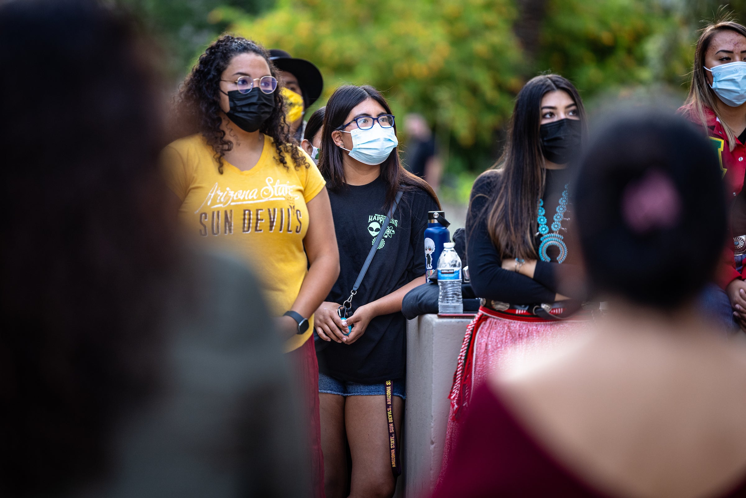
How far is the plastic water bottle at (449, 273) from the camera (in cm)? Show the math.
Opposite edges: (448, 242), (450, 313)
Physical size ≈ 38.9 cm
Size in pixels = √((450 − 448)² + (313 − 242)²) = 71 px
Focal length ≈ 1330 px
Distance = focal length × physical size / size in pixels = 1330 × 38.9 / 71 = 728.7 cm
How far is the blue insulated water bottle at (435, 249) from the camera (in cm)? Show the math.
Opposite edges: (429, 211), (431, 275)
Physical size ≈ 36.9 cm
Size in pixels = √((431 − 429)² + (275 − 211)²) = 64 px
Distance = focal length × physical size / size in pixels = 1330 × 36.9 / 64 = 766.8 cm
